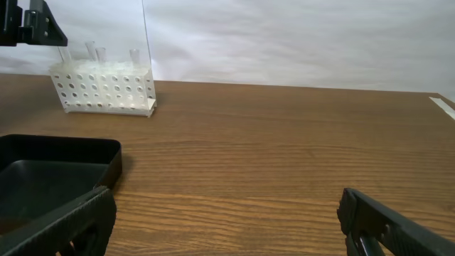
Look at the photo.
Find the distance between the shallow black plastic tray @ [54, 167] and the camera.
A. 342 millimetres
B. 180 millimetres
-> A. 342 millimetres
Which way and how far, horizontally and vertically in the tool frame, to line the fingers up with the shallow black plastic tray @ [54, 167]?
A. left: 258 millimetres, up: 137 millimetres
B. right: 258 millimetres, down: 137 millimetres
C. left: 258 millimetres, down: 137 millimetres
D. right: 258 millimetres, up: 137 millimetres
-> C. left: 258 millimetres, down: 137 millimetres
